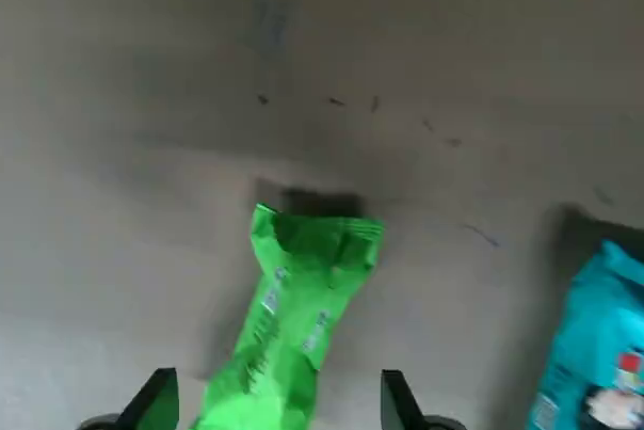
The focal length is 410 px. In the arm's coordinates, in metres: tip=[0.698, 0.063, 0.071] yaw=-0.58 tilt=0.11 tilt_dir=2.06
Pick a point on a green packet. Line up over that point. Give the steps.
Green packet: pixel (316, 259)
Spot straight below the gripper: (287, 362)
Offset right in the image ≈ 0.012 m
Offset up in the image ≈ 0.042 m
Image right, in the arm's axes = (cos(yaw), sin(yaw)) = (cos(-0.58), sin(-0.58)) = (0.836, -0.548)
Image up, in the arm's axes = (-sin(yaw), cos(yaw)) = (0.548, 0.836)
Move = offset right × image right + offset up × image up = 0.012 × (0.836, -0.548) + 0.042 × (0.548, 0.836) = (0.033, 0.029) m
New position = tip + move = (0.698, 0.063) + (0.033, 0.029) = (0.731, 0.092) m
Length of the move = √(0.033² + 0.029²) = 0.044 m
Lined up to begin with (within 0.02 m)? 0.044 ≥ 0.02, so no
